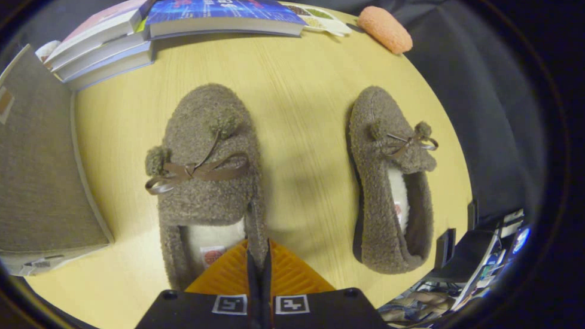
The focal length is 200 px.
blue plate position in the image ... Can't see any blue plate
